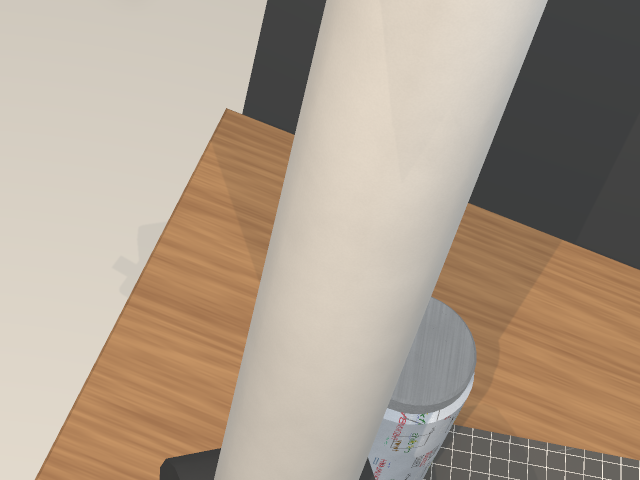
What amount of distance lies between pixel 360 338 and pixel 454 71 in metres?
0.153

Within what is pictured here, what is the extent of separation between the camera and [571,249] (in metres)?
1.168

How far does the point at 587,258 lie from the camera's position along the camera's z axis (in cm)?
116.6

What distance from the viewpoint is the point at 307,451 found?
2.183ft

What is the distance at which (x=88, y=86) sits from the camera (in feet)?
6.832

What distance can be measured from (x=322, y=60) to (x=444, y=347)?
1.457ft

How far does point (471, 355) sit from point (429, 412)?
0.044 m

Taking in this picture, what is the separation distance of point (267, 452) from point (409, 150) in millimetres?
219

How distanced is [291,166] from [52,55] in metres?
1.600

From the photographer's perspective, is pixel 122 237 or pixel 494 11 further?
pixel 122 237

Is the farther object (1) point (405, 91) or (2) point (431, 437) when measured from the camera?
(2) point (431, 437)

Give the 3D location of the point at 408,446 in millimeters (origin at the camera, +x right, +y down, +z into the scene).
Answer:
(54, 127, 940)

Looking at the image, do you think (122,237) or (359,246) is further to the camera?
(122,237)

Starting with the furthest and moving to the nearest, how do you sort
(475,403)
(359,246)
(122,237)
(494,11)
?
1. (122,237)
2. (475,403)
3. (359,246)
4. (494,11)

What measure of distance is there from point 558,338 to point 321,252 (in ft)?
1.940

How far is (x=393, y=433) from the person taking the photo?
92.5 centimetres

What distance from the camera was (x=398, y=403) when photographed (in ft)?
2.961

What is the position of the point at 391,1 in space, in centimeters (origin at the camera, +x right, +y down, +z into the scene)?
(2.1, -7.1, 45.8)

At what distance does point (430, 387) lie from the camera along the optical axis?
90.8cm

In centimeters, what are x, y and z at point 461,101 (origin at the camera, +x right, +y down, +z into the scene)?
(4.5, -4.4, 48.6)

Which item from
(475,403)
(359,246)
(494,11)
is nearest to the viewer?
(494,11)

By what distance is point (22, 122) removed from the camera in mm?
2029

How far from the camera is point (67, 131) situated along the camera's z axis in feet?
6.672
